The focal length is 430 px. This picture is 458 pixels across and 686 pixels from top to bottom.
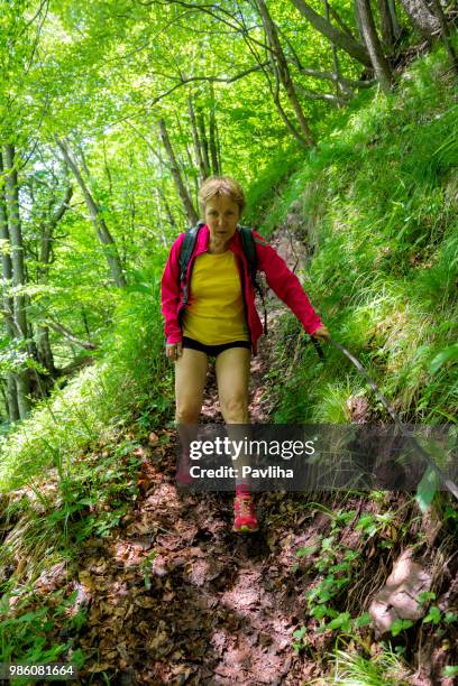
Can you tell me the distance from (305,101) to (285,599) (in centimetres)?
885

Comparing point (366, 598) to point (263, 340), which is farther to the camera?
point (263, 340)

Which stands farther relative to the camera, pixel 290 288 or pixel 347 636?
pixel 290 288

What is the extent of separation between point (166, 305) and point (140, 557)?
175 cm

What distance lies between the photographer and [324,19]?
5473 mm

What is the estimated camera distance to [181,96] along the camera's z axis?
8.06 m

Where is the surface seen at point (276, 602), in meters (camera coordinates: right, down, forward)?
(0.28, 1.51, 2.52)

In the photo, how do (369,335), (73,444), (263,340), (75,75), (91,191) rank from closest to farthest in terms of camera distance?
(369,335) < (73,444) < (263,340) < (75,75) < (91,191)

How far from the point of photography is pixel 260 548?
2.88 metres

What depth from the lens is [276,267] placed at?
3.20 meters

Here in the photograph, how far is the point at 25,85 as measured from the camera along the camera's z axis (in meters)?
6.72

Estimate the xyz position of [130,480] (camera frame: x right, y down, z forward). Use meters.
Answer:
(-0.79, 1.11, 3.50)

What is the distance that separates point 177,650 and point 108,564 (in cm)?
74

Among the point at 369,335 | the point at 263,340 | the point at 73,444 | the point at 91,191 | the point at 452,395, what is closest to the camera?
the point at 452,395

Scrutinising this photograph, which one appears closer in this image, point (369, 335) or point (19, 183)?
point (369, 335)

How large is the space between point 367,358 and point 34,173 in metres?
14.6

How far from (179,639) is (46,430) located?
9.79 feet

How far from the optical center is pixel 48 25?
10.6m

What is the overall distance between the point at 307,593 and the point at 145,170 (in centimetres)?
1615

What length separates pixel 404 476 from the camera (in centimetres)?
224

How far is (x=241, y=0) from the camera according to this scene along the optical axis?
5.74m

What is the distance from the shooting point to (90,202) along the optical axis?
40.3ft

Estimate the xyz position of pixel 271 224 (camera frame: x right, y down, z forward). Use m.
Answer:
(0.67, -1.87, 6.87)
